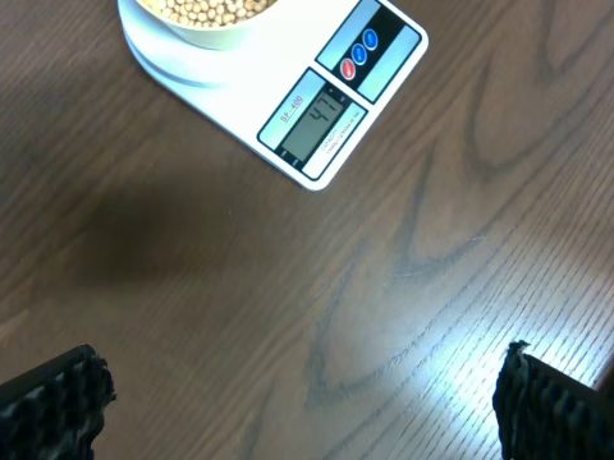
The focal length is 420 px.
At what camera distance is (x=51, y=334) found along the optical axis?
12.10 inches

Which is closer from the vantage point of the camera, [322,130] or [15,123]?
[322,130]

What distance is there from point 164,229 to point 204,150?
68 mm

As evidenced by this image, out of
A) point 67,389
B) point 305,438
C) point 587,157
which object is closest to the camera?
point 67,389

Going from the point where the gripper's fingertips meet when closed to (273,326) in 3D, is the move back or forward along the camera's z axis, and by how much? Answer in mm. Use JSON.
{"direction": "forward", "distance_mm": 212}

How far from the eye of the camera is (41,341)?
0.307m

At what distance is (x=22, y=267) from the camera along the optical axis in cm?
31.3

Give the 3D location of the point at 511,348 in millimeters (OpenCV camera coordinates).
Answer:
(149, 87, 303)

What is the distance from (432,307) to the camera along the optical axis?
0.308 meters

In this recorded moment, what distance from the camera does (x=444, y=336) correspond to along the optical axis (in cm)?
30.5

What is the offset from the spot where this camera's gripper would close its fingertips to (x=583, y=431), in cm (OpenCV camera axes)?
(4.9, 0.1, -2.4)

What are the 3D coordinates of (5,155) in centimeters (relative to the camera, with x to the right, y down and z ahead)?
(-23.8, -5.9, 32.4)

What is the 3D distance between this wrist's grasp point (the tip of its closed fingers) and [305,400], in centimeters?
22.4

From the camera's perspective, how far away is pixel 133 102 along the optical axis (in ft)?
1.074

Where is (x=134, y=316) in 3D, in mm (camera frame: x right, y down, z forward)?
(-128, 64, 308)

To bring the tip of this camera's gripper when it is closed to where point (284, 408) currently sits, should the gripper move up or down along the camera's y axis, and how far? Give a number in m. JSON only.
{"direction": "down", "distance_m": 0.095}

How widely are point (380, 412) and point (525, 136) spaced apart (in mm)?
237

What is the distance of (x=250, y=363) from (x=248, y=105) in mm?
189

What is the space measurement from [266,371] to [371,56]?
0.807ft

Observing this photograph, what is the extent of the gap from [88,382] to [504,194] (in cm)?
30.7

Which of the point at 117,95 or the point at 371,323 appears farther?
the point at 117,95

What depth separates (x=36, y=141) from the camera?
0.325 m

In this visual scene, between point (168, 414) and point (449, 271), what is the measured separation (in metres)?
0.232

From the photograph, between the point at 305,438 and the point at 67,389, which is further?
the point at 305,438

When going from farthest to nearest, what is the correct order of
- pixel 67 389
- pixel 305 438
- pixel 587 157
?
pixel 587 157, pixel 305 438, pixel 67 389

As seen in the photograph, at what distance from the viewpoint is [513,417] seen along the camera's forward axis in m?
0.094

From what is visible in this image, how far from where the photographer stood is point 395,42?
31.3cm
